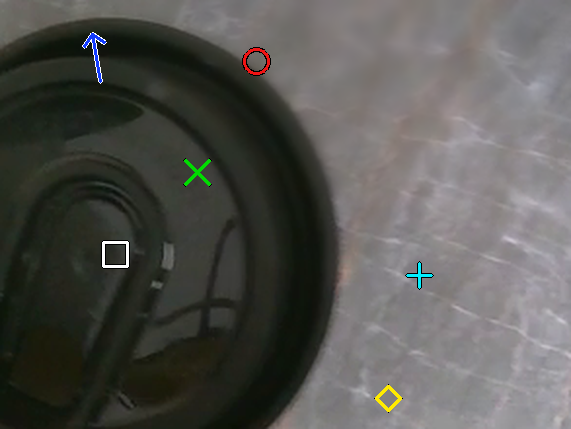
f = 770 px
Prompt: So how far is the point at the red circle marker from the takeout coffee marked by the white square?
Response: 139 mm.

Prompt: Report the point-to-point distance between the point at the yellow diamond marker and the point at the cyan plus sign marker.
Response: 41 mm.

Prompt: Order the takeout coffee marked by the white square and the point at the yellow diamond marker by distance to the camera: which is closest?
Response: The takeout coffee marked by the white square.

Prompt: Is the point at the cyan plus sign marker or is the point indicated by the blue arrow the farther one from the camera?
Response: The point at the cyan plus sign marker.

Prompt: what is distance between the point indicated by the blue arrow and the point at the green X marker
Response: 36 mm.

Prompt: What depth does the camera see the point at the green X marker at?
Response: 131 mm.

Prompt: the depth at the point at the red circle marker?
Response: 257 mm.

